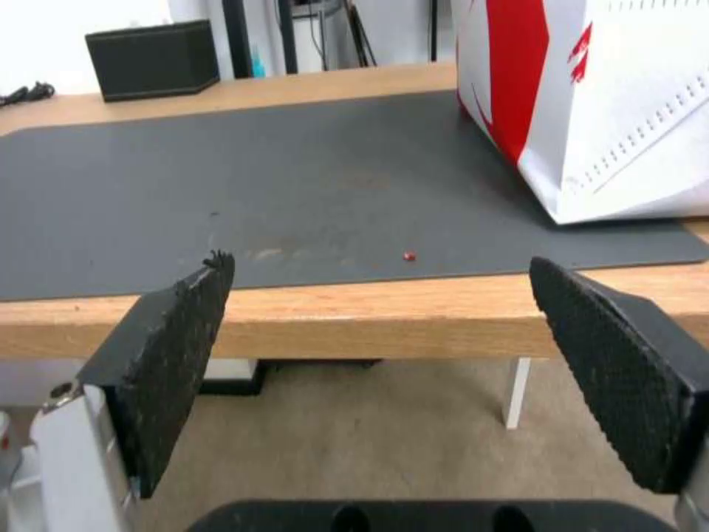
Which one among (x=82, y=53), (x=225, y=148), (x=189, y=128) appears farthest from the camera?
(x=82, y=53)

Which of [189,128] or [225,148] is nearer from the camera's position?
[225,148]

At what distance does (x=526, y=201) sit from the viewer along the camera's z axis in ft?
0.909

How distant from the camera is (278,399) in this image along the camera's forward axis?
1189 mm

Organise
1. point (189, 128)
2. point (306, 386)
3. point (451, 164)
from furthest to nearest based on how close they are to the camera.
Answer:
point (306, 386)
point (189, 128)
point (451, 164)

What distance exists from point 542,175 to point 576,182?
22 millimetres

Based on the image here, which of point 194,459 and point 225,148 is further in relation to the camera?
point 194,459

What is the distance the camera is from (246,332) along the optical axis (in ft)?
0.734

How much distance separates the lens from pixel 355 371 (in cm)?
124.1

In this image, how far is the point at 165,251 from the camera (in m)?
0.272

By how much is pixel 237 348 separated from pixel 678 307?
0.254 m

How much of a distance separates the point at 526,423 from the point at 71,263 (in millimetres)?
1109

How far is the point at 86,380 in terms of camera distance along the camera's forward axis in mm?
72

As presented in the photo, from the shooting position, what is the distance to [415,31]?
2.678 meters

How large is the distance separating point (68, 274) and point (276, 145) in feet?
0.748

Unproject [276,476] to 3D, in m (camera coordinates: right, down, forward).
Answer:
(-0.223, 0.453, 1.010)

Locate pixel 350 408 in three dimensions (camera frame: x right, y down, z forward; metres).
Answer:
(-0.016, 0.348, 1.140)

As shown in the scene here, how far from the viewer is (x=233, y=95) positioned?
66.7 cm

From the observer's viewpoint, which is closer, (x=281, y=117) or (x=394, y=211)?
(x=394, y=211)

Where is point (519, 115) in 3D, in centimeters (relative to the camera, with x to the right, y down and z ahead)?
(11.8, -7.9, 25.7)

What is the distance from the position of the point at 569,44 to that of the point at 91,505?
0.253 meters

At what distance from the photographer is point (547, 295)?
0.114 m

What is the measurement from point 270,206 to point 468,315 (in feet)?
0.596
